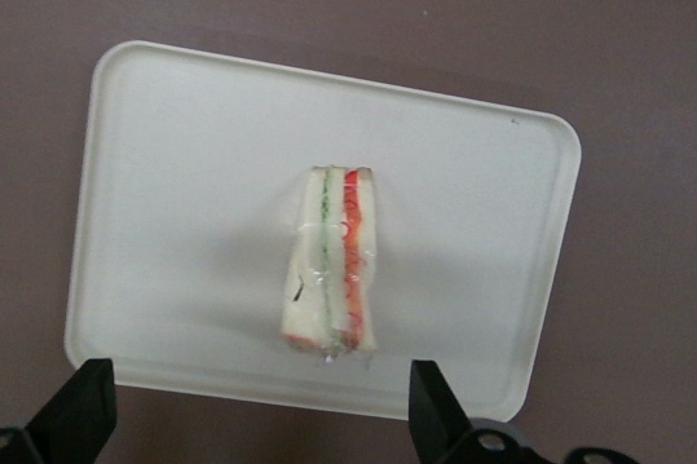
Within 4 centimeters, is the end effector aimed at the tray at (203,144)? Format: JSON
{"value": false}
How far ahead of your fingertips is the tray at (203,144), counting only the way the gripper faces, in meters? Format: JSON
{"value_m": 0.231}
